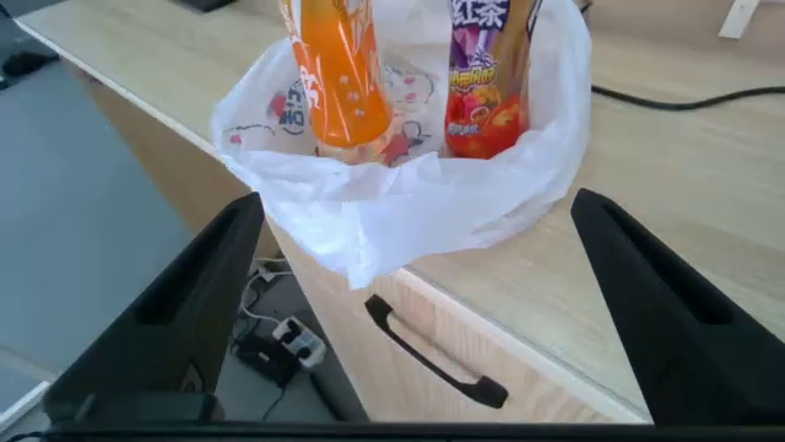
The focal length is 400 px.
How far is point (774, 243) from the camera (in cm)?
24.2
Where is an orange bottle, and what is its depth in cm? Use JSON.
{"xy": [337, 74], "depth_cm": 27.5}
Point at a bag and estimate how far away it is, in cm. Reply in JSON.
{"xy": [406, 203], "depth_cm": 19.9}
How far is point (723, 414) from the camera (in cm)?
6.6
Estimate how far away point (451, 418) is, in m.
0.448
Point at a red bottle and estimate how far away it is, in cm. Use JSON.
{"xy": [491, 86], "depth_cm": 25.8}
